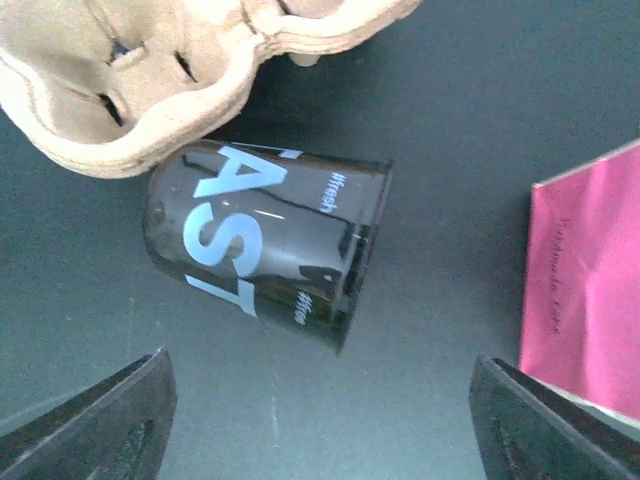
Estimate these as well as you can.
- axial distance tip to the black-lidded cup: 0.058m
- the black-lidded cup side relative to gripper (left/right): left
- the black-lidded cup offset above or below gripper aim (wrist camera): up by 0.015m
